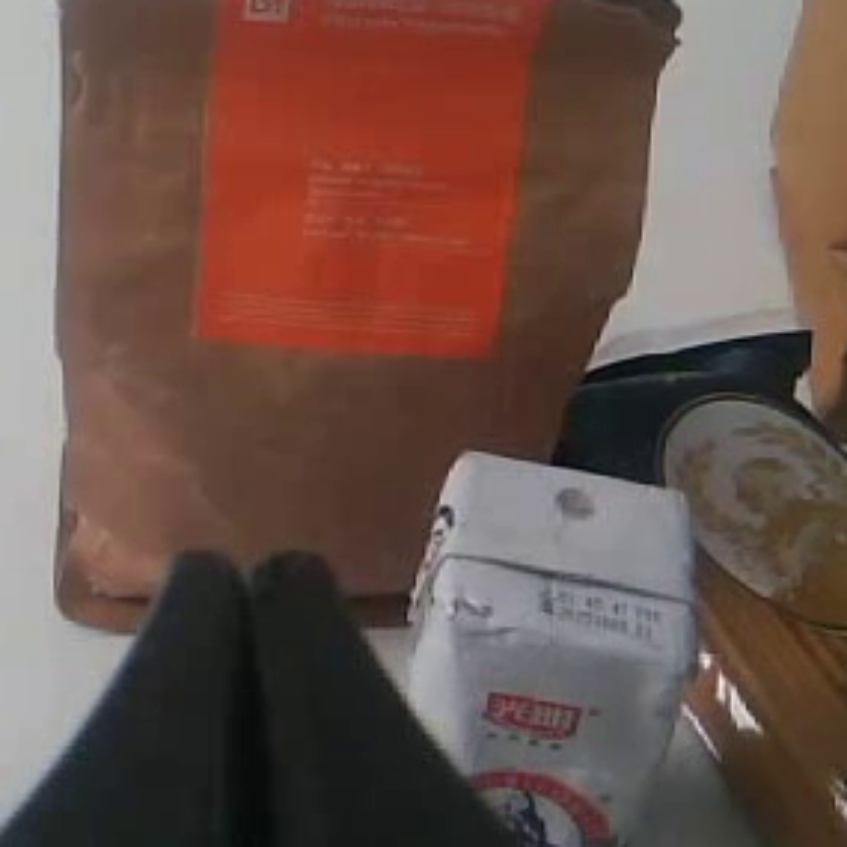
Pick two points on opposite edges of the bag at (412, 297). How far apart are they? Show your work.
Physical size ≈ 11.9 cm
Opposite edges: (57, 294), (613, 300)
Size in pixels = √((613 − 57)² + (300 − 294)²) = 556 px
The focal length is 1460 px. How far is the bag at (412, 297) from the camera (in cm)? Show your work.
Distance from the camera = focal length × physical size / size in pixels = 1460 × 11.9 / 556 = 31.2 cm
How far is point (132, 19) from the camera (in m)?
0.29
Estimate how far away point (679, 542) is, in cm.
26.6
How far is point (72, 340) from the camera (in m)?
0.32
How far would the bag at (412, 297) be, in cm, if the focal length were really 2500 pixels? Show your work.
Distance from the camera = focal length × physical size / size in pixels = 2500 × 11.9 / 556 = 53.5 cm
